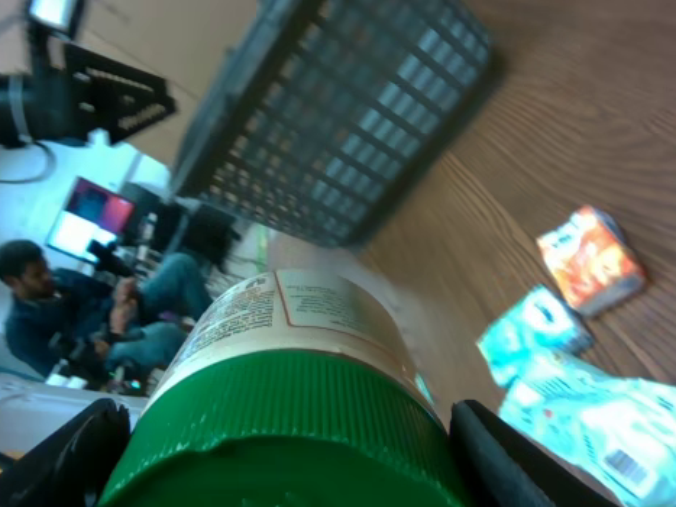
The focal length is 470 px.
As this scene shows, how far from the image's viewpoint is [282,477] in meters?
0.064

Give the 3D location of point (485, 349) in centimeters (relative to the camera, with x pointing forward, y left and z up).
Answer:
(40.1, -12.2, -8.0)

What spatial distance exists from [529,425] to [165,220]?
3.129m

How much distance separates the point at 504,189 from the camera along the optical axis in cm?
51.0

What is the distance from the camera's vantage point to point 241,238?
11.479ft

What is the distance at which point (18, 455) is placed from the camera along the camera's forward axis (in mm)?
411

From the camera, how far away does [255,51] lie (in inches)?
19.33

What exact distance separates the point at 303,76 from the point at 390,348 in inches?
18.40

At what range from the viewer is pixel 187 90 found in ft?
2.794

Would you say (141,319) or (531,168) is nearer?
(531,168)

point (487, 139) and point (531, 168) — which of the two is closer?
point (531, 168)

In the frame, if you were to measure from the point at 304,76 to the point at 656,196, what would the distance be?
0.346 metres

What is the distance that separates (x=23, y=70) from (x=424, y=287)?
0.437 meters

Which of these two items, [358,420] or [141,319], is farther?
[141,319]

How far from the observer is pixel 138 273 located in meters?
2.284

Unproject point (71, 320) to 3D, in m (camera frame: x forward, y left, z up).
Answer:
(1.900, 1.132, -0.286)

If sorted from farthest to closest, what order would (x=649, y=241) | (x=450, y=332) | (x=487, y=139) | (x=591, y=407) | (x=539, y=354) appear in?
(x=487, y=139) > (x=450, y=332) > (x=649, y=241) > (x=539, y=354) > (x=591, y=407)

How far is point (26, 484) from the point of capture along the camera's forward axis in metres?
0.059

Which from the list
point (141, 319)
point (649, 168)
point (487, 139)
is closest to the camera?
point (649, 168)

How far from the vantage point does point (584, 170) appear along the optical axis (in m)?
0.439

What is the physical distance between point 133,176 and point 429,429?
334.7cm

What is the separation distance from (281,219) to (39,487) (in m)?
0.572

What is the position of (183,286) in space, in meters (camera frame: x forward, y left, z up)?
(2.121, 0.718, -0.150)
